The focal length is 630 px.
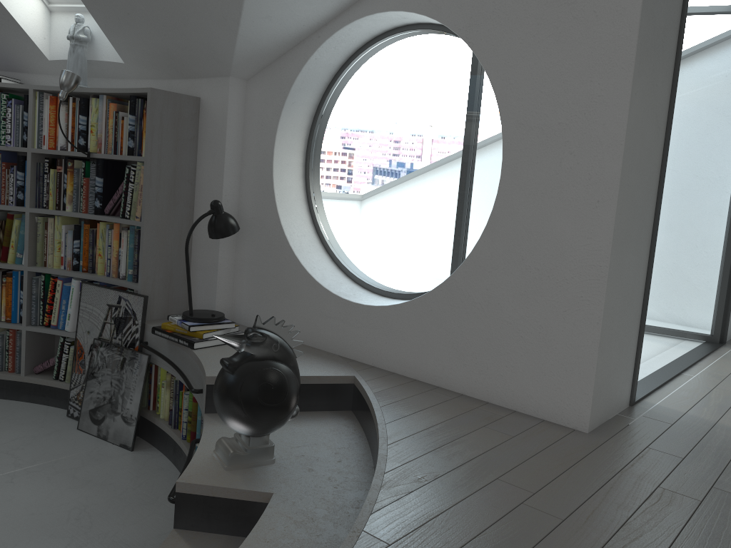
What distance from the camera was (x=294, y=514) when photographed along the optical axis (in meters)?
2.05

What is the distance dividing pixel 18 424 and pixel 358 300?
7.39 ft

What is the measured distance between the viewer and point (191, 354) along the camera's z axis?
10.6 ft

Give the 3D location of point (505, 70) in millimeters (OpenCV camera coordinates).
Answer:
(602, -790, 2715)

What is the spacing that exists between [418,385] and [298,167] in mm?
1571

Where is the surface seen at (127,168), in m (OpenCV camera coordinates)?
(-1.42, -0.52, 3.78)

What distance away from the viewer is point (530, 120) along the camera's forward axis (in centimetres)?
265

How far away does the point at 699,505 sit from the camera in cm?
198

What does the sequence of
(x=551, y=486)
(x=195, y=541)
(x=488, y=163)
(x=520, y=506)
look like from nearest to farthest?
(x=520, y=506) < (x=551, y=486) < (x=195, y=541) < (x=488, y=163)

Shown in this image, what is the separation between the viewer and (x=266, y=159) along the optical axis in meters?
3.70

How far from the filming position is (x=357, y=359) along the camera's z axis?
329 cm

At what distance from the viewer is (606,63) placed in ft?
8.02

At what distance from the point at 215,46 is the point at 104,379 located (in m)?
2.04

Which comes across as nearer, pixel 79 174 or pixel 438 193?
pixel 79 174

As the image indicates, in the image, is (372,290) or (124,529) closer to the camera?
(124,529)

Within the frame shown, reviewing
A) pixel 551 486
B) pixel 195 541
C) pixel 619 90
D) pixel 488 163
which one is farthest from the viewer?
pixel 488 163

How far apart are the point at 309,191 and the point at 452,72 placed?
101 feet

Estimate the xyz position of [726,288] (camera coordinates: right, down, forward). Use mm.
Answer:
(2548, 237, 4467)

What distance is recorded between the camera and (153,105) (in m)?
3.63

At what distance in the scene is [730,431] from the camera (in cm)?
270

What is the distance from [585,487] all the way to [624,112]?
1.37 meters

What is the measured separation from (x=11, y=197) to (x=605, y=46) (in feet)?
12.0

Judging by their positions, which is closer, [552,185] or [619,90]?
[619,90]
